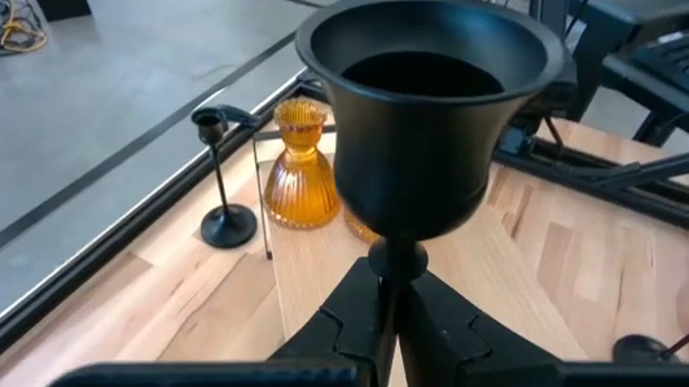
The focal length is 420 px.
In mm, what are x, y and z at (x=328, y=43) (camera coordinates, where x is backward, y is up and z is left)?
(-87, 31, 3)

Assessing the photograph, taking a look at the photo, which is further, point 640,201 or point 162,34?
point 162,34

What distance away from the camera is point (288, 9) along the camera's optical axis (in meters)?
3.178

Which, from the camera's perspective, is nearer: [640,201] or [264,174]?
[264,174]

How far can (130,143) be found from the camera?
201.8cm

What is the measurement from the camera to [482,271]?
325 millimetres

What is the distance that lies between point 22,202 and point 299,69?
62.37 inches

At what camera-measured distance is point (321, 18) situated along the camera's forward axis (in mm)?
87

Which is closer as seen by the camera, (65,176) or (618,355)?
(618,355)

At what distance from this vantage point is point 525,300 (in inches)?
12.09

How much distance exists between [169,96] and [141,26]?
0.901 meters

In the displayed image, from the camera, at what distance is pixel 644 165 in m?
0.561

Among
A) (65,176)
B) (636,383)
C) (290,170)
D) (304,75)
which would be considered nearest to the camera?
(636,383)

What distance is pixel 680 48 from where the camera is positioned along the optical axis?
750 mm

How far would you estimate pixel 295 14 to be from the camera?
311.7 cm

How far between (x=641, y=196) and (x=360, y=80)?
657 millimetres

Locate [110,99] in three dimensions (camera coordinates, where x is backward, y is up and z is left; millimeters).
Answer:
(-2258, 507, 1254)

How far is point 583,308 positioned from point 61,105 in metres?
2.525

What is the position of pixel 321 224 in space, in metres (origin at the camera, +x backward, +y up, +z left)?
(-0.349, -0.026, 0.019)

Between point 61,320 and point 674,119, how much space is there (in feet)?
3.093

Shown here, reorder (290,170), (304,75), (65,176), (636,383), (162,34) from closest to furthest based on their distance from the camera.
(636,383), (290,170), (304,75), (65,176), (162,34)

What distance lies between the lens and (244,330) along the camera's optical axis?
43.6 centimetres

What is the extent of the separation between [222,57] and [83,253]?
2.393 m
